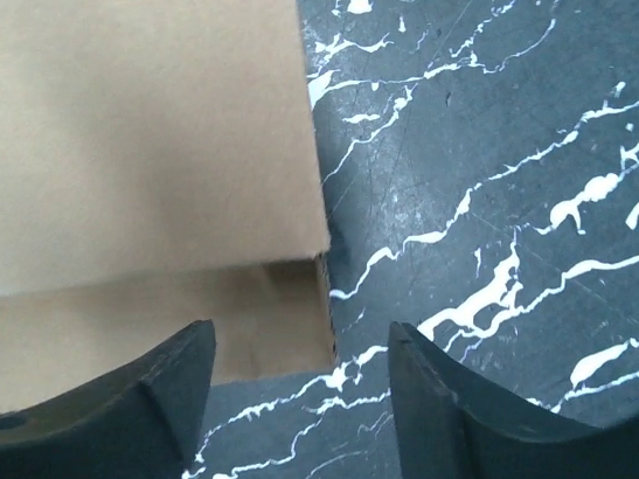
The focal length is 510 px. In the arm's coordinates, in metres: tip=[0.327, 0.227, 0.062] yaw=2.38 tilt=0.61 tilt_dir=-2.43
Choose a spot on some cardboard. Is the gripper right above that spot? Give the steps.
Cardboard: at (77, 200)
Going straight down, the gripper lands at: (295, 294)
Offset right in the picture ~ -0.050 m
Offset up in the picture ~ 0.042 m
Picture right, in the arm's axes = (cos(yaw), sin(yaw)) = (cos(2.38), sin(2.38)) = (-0.724, 0.690)
Picture up, in the arm's axes = (-sin(yaw), cos(yaw)) = (-0.690, -0.724)
Move = offset right * picture right + offset up * picture up = -0.050 * (-0.724, 0.690) + 0.042 * (-0.690, -0.724) = (0.007, -0.065) m
Goal = tip + move = (0.327, 0.227) + (0.007, -0.065) = (0.334, 0.162) m
Distance to move = sqrt(0.007**2 + (-0.065)**2) = 0.065 m
Lined up (within 0.02 m)? 0.065 >= 0.02, so no
